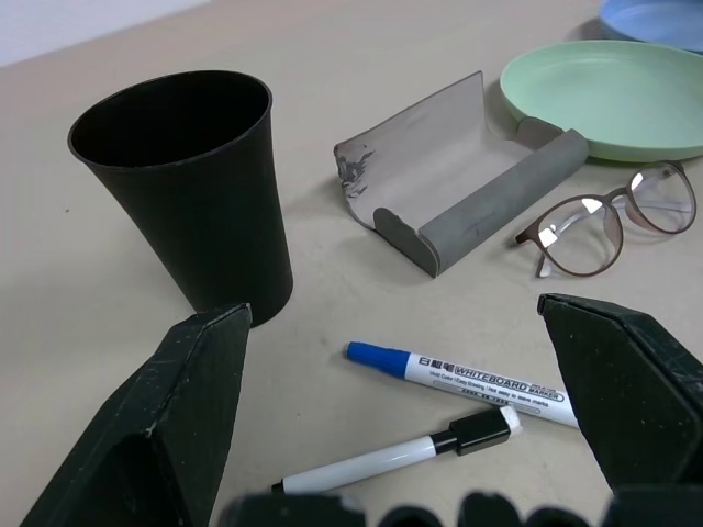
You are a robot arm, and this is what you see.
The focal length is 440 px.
The camera is separated from the spot at 595,360 by 8 centimetres.
The camera is separated from the spot at 134,187 by 15 centimetres.
The camera is separated from the spot at 446,268 by 25 centimetres.
The camera is separated from the spot at 46,355 by 23 centimetres.
